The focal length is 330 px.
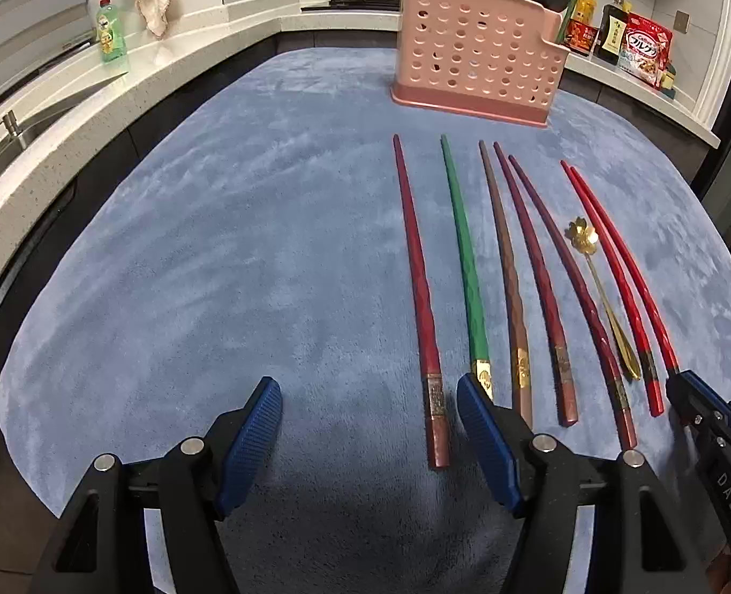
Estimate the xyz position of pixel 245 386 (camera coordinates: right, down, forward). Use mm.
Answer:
(-52, 39, 131)

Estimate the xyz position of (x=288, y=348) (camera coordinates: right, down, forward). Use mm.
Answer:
(-34, 23, 143)

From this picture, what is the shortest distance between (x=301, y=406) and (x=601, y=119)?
1.910 ft

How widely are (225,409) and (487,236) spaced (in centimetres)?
16.9

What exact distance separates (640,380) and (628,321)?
0.041 metres

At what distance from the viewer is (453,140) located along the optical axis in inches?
10.11

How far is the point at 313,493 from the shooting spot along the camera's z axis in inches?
4.27

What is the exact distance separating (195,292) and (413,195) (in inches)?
5.71

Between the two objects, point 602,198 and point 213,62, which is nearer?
point 602,198

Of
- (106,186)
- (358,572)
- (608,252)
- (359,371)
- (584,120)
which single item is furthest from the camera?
(584,120)

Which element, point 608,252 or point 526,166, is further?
point 526,166

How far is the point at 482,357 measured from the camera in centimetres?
13.9

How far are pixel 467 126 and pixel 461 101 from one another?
0.126 feet

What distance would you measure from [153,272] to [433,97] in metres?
0.299

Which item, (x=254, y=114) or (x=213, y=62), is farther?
(x=213, y=62)

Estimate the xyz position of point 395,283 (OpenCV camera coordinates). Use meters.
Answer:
(0.015, -0.007, 0.165)

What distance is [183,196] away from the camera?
20.4cm

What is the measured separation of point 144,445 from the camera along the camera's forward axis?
0.111 m

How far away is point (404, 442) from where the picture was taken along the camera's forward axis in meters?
0.122

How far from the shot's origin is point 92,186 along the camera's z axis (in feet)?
0.770

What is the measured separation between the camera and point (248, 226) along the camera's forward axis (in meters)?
0.185

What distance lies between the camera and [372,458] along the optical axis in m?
0.118

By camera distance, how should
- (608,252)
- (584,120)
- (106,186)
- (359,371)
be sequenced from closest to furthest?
(359,371), (608,252), (106,186), (584,120)
